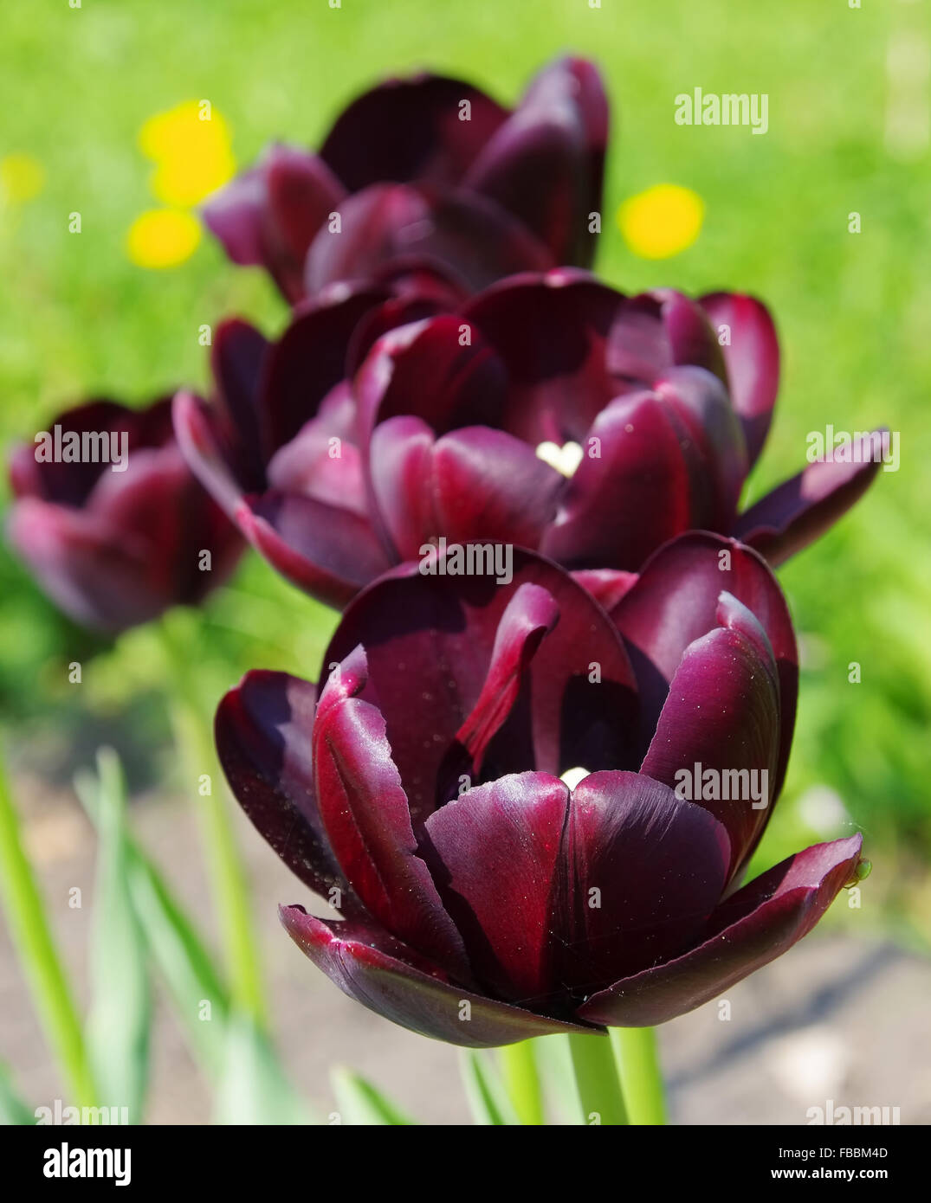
Compare the yellow flower seen at (187, 153) with the green leaf seen at (116, 958): which one is closer to the camera? Answer in a sentence. Answer: That would be the green leaf.
Compare the tulip stem seen at (216, 832) with the tulip bloom seen at (502, 428): which one is closer to the camera? Answer in a sentence. Answer: That would be the tulip bloom.
Compare the point at (791, 992) with the magenta petal seen at (375, 820): which one is closer to the camera? Answer in a sentence. Answer: That would be the magenta petal seen at (375, 820).
